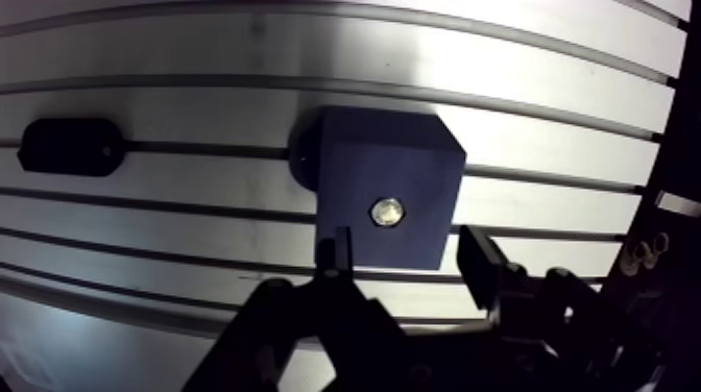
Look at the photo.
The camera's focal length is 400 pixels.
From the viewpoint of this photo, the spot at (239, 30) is 23 cm away.
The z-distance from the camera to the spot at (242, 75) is 25 cm.
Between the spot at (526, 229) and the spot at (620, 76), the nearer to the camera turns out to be the spot at (620, 76).
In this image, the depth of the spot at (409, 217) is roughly 21 cm.
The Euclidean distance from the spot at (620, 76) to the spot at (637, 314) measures 221 cm.
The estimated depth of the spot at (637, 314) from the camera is 170 cm.
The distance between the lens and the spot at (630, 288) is 161 cm.
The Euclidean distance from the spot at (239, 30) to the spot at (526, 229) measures 27 cm.
